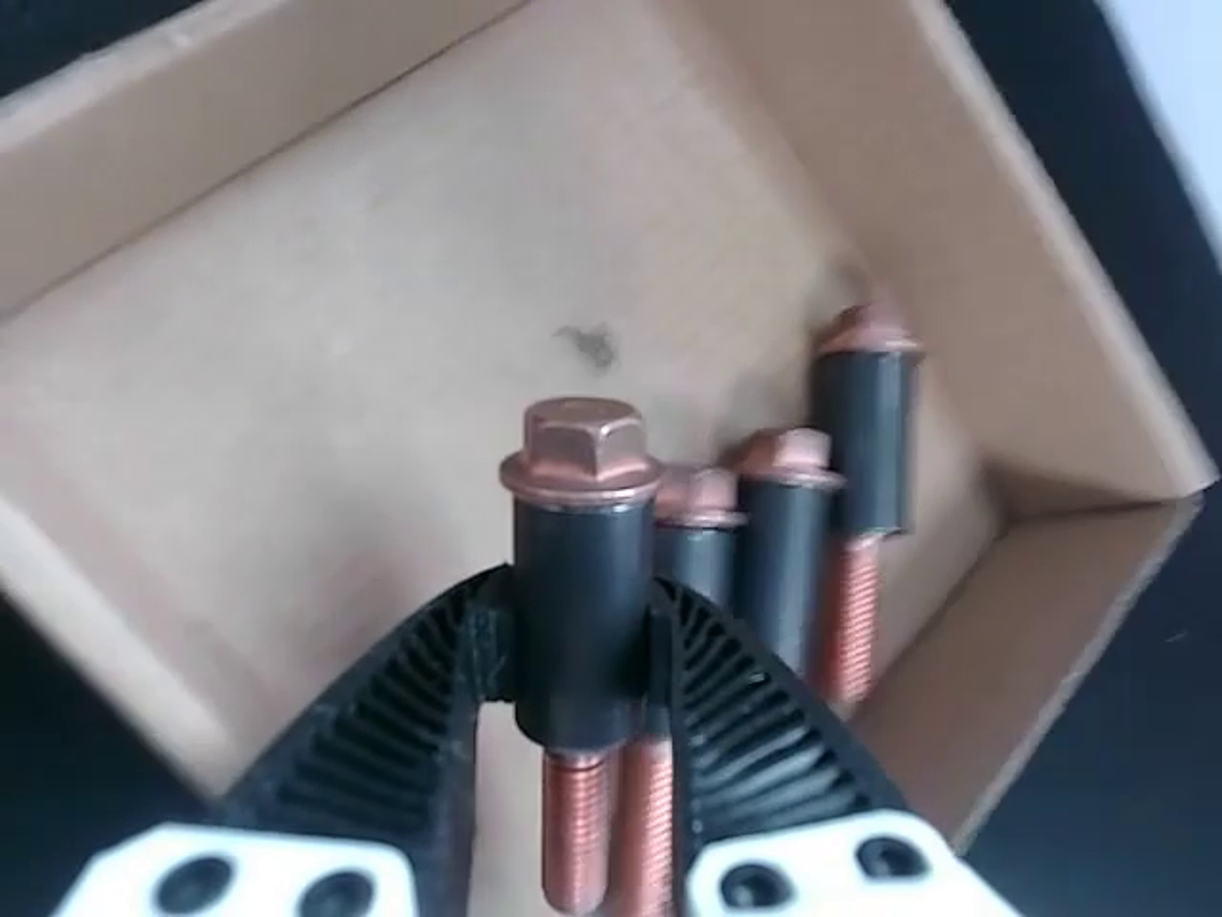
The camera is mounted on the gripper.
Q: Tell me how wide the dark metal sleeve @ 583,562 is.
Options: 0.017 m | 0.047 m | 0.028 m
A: 0.017 m
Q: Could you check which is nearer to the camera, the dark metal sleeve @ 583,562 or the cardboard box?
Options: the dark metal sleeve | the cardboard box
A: the dark metal sleeve
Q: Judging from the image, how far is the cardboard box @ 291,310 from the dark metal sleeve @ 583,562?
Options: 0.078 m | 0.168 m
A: 0.078 m
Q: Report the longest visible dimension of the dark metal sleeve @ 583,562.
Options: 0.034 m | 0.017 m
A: 0.034 m
